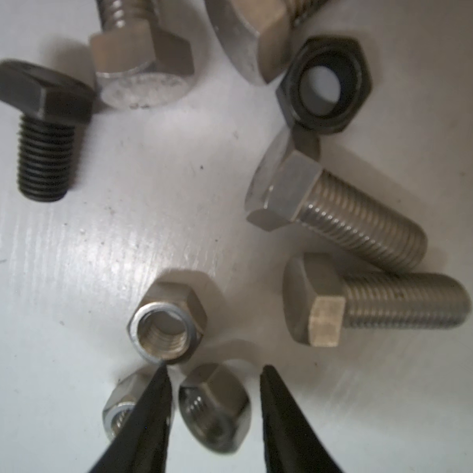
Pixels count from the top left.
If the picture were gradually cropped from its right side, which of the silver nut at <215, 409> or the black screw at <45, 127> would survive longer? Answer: the black screw
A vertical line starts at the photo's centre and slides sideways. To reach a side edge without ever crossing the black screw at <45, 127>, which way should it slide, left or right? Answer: right
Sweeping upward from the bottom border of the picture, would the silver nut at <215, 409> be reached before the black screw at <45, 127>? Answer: yes
